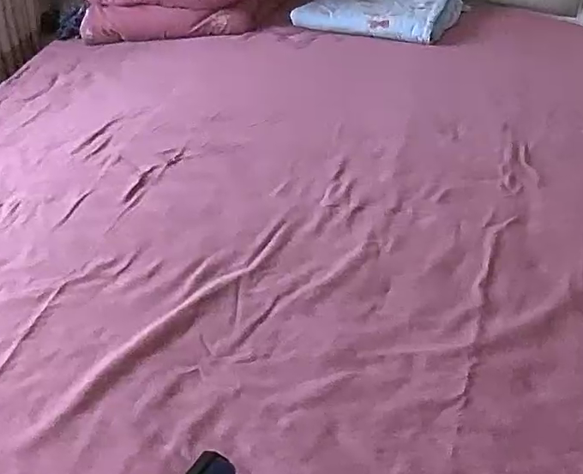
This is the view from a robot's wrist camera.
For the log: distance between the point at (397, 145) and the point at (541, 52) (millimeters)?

Roughly 727 mm.

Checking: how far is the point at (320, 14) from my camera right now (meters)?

About 1.508 m.

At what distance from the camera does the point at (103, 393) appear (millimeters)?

It's about 616 mm away.

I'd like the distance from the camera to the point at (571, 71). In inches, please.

Roughly 49.7 in.

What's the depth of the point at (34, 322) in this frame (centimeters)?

72.4 cm from the camera.

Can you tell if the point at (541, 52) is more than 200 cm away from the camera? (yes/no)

no

